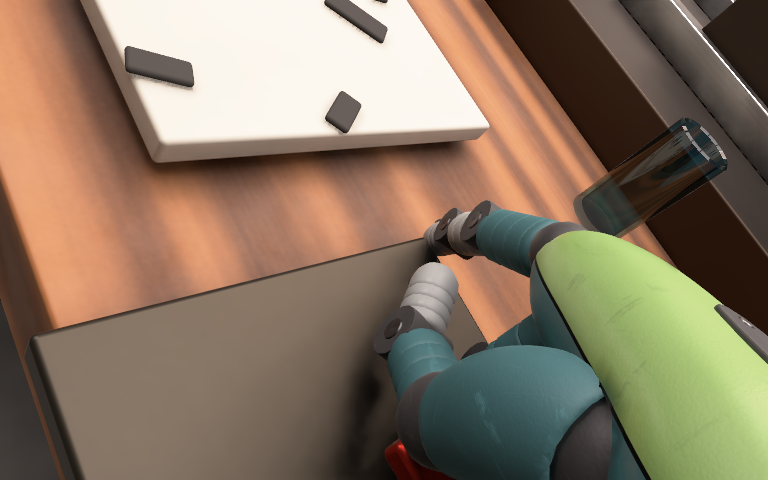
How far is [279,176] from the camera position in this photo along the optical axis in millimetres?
224

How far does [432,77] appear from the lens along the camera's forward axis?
11.58 inches

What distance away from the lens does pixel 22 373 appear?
2.674ft

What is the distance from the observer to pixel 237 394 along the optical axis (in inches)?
5.85

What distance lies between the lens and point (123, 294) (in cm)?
16.5

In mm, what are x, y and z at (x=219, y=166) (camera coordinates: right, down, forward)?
(-61, -27, 210)

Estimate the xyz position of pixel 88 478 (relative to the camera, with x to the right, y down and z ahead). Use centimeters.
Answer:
(-6.3, 5.1, 12.1)

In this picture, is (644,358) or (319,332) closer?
(644,358)

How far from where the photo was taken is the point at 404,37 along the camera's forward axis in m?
0.300

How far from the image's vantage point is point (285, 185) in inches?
8.81

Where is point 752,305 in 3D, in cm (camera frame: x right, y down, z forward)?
(22.9, 4.1, 35.4)

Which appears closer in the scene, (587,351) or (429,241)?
(587,351)

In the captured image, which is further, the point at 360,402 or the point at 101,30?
the point at 101,30

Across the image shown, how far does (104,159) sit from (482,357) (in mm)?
141

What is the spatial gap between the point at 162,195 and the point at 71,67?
2.24 inches

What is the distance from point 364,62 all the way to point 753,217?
0.905ft

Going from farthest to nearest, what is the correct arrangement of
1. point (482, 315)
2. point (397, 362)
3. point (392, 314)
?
point (482, 315) → point (392, 314) → point (397, 362)

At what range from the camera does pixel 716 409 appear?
0.077 metres

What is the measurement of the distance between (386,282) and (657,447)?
5.05 inches

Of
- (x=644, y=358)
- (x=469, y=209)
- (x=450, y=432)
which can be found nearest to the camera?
(x=644, y=358)

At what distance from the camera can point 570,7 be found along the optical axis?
40.3cm

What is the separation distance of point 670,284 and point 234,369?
10.7 centimetres

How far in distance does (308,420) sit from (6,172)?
0.369 feet
